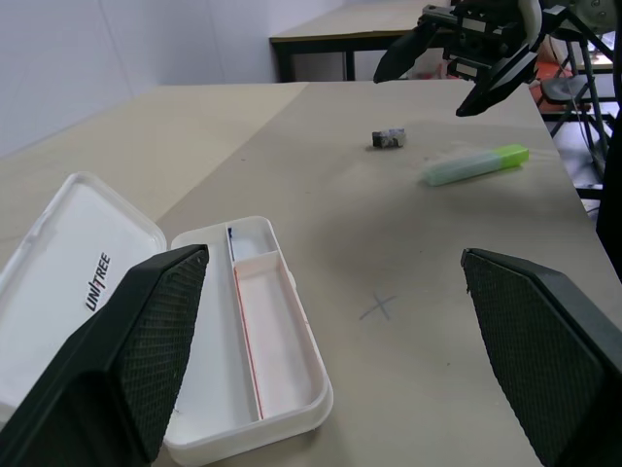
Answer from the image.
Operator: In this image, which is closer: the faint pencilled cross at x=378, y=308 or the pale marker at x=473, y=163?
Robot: The faint pencilled cross sits closer.
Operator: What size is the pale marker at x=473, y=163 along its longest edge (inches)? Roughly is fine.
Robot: 4 inches, roughly.
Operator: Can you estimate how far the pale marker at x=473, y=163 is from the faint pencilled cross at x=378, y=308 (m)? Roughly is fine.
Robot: roughly 0.22 metres
